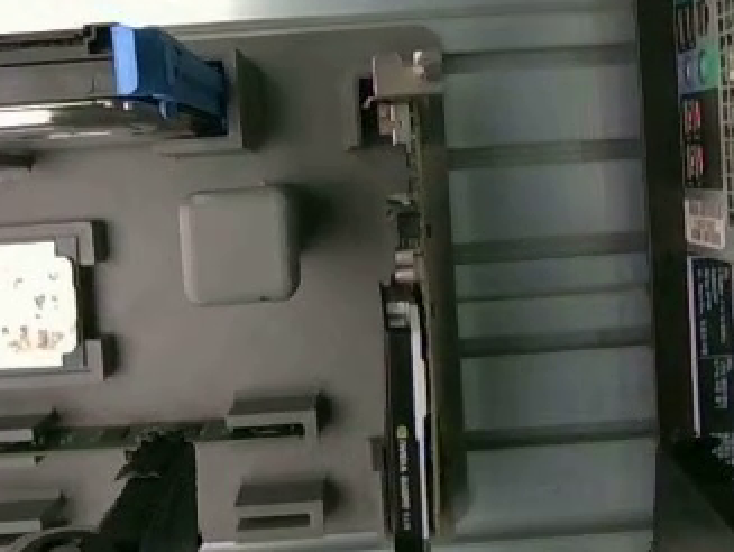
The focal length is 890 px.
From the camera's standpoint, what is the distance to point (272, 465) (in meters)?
0.376

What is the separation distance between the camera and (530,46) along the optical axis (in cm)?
36.1

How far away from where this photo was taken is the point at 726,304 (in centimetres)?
35.7

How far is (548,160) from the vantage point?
1.203ft

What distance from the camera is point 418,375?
295 mm

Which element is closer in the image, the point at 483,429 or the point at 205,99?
the point at 205,99

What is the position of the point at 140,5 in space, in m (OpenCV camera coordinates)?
(-0.095, -0.113, 0.360)

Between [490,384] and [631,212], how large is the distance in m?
0.094

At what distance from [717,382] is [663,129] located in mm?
105

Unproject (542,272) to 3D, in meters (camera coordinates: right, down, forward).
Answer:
(0.074, -0.002, 0.373)

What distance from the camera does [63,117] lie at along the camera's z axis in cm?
21.7

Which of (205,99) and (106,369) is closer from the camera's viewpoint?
(205,99)

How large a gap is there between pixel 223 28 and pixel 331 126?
62mm

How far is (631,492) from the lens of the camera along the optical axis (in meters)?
0.384

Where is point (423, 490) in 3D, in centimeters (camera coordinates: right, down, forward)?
(1.9, 7.1, 30.2)

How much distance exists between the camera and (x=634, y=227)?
1.212ft

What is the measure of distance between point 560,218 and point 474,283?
45 mm

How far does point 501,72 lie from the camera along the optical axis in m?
0.362

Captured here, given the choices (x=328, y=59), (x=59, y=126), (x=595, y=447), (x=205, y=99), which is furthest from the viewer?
(x=595, y=447)

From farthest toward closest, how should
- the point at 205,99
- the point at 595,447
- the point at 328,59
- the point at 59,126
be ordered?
the point at 595,447, the point at 328,59, the point at 205,99, the point at 59,126

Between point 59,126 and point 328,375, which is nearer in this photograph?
point 59,126

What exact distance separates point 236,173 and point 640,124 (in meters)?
0.166

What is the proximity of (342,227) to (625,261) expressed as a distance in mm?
119
